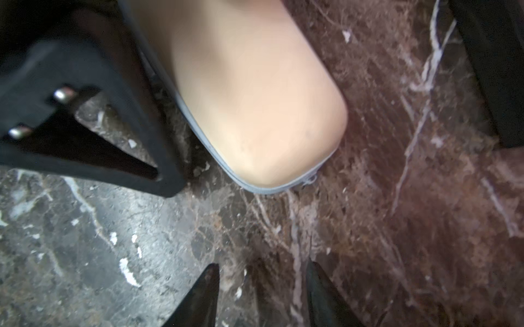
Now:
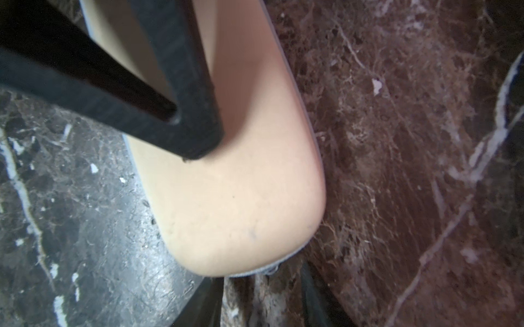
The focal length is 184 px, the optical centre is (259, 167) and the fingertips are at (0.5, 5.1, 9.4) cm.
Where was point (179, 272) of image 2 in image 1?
[226, 209]
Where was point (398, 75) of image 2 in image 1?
[360, 25]
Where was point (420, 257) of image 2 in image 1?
[404, 152]
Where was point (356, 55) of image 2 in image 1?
[326, 16]
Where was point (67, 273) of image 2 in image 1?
[126, 237]
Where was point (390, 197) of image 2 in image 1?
[374, 113]
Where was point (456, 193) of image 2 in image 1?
[418, 101]
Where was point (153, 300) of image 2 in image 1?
[208, 238]
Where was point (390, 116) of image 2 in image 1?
[361, 56]
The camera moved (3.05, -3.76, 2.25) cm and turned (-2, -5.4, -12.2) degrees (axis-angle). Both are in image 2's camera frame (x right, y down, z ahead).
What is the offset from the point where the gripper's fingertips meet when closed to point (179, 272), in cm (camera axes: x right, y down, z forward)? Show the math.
Same point in image 1: (226, 209)
Lens distortion: small
Without the rotation = (226, 209) rotated by (2, 5.4, 12.2) degrees = (236, 196)
Parallax in y = 196 − 272 = -76 px
Pixels from centre = 196 − 167 = 29 px
Depth = (focal length × move down − pixels from centre × move ahead) / parallax = (184 × (-3.76) − 29 × 2.25) / (-76) = (-691.84 − 65.25) / (-76) = -757.09 / (-76) = 10.0 cm
Right of the camera ≈ -4.3 cm
Down from the camera ≈ 5.3 cm
Offset = (right, down, depth) − fingertips = (-4.3, 5.3, 10.0) − (0.5, 5.1, 9.4) = (-4.8, 0.2, 0.6) cm
Between the fingers? maybe
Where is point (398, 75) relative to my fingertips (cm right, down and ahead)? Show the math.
Same point in image 1: (360, 25)
Lens distortion: small, but non-square pixels can throw off triangulation
Depth by eye ≈ 11.1 cm
Right of the camera ≈ 8.4 cm
Down from the camera ≈ -5.2 cm
Offset = (right, down, depth) − fingertips = (8.4, -5.2, 11.1) − (0.5, 5.1, 9.4) = (7.9, -10.3, 1.7) cm
Between the fingers? no
